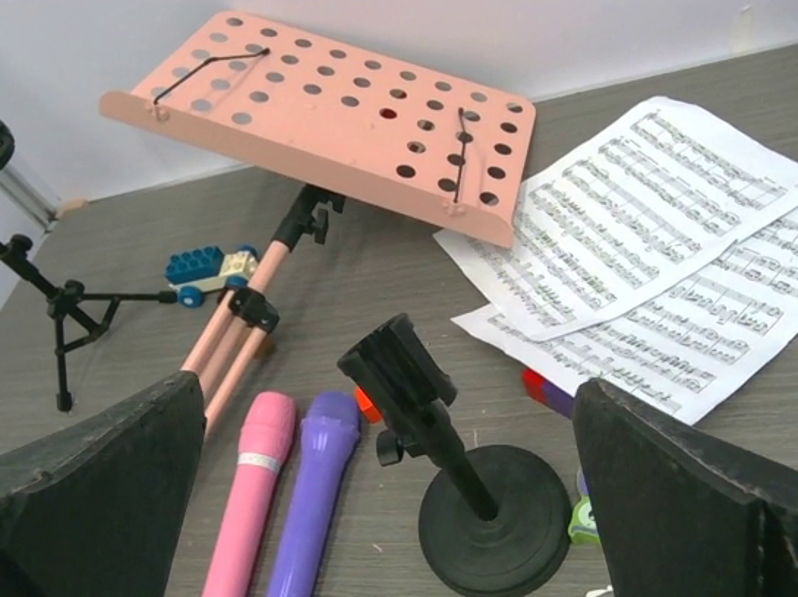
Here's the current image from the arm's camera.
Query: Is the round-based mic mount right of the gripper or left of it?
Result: right
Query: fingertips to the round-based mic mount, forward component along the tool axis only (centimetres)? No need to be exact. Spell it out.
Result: eight centimetres
